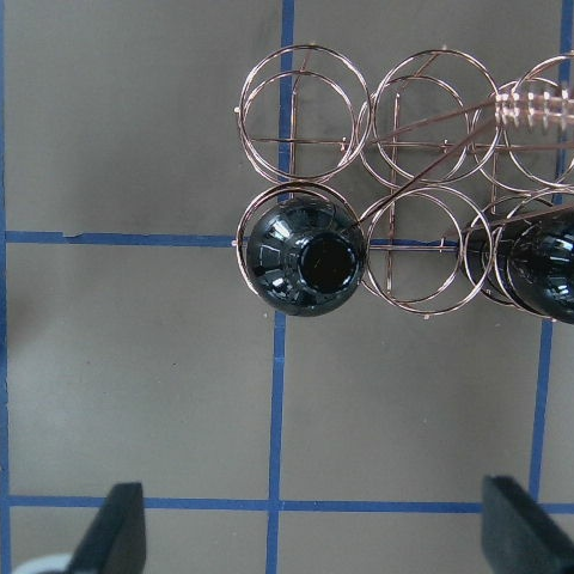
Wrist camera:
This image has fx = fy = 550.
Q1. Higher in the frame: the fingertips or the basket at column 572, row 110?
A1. The basket at column 572, row 110.

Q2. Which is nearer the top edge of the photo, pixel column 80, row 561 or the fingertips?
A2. The fingertips.

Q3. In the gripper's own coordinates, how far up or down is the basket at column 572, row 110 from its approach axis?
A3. 11.0 centimetres up.

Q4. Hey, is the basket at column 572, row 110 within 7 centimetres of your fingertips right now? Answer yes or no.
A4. No.

